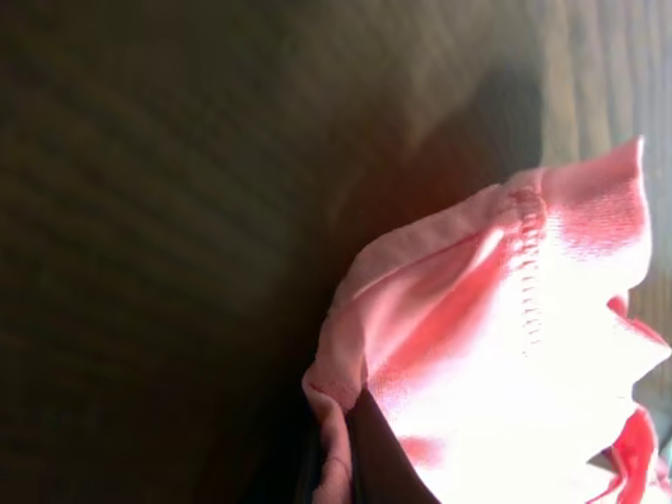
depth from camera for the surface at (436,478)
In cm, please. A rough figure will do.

Approximately 12 cm.

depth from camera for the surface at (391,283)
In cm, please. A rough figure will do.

Approximately 9 cm.

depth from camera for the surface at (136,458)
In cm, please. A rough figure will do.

Approximately 7 cm.

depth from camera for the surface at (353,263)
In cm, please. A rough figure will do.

Approximately 9 cm.

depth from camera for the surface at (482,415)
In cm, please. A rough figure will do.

Approximately 12 cm.

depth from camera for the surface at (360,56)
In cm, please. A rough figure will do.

Approximately 8 cm.

